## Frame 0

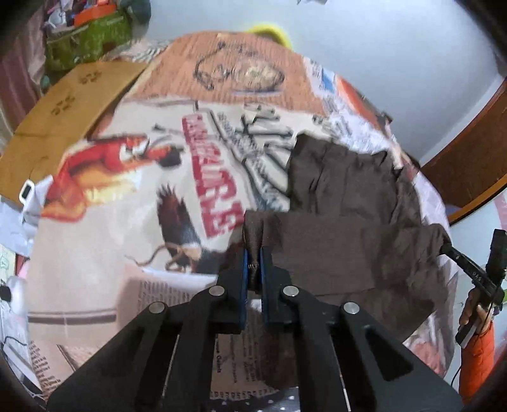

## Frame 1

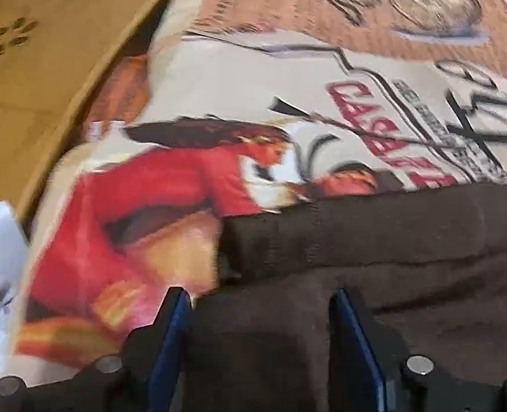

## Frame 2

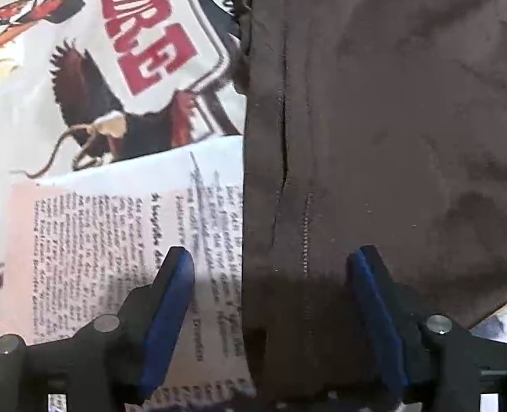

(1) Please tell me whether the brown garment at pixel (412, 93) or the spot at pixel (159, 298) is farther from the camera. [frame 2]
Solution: The brown garment at pixel (412, 93).
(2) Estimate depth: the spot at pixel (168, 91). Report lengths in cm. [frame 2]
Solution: Approximately 16 cm.
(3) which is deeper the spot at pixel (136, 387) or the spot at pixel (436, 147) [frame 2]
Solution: The spot at pixel (436, 147).
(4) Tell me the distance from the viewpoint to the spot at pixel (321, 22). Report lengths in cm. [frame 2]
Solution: Approximately 15 cm.
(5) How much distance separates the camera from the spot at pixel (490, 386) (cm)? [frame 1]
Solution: Approximately 6 cm.
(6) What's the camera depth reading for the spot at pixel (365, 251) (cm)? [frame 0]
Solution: Approximately 17 cm.
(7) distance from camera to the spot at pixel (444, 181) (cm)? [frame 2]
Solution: Approximately 13 cm.
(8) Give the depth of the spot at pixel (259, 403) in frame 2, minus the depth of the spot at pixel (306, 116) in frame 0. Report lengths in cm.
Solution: -26 cm.
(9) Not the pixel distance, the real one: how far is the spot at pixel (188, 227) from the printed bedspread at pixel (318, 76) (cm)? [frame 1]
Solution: Approximately 20 cm.
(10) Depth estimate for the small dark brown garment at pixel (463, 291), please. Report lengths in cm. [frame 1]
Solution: Approximately 12 cm.
